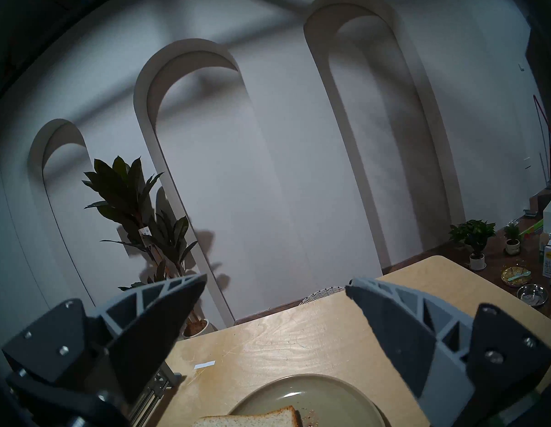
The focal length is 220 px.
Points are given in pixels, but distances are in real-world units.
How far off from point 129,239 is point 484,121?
2857 mm

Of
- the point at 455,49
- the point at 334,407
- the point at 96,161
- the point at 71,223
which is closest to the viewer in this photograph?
the point at 334,407

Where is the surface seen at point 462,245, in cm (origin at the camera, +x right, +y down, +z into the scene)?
(156.9, 26.8, 165.3)

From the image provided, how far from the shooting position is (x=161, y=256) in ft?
4.986

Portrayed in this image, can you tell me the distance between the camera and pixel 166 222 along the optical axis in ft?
5.030

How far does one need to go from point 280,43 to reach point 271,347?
1735mm

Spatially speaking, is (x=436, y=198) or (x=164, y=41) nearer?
(x=164, y=41)

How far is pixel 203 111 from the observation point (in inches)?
64.83

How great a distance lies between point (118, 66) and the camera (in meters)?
1.411

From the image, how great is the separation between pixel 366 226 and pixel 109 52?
92.82 inches

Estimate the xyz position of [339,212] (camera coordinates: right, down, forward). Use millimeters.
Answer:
(454, -6, 1571)

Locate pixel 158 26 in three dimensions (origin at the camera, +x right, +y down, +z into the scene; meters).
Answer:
(-0.865, -1.378, 1.371)

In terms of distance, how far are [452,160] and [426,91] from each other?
1.852 feet

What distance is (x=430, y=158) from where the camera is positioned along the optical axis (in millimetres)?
1687

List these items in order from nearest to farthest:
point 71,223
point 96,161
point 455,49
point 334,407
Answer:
point 334,407 → point 96,161 → point 455,49 → point 71,223

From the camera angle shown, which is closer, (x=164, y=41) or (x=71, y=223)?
(x=164, y=41)

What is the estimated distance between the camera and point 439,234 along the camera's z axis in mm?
1783

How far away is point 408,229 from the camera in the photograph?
177.8 centimetres

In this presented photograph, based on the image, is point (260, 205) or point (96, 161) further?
point (260, 205)

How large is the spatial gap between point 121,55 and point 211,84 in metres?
0.735

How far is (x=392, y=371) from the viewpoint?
25.0cm

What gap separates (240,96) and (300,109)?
49.3 centimetres

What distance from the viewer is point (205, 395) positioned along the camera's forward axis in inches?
12.38
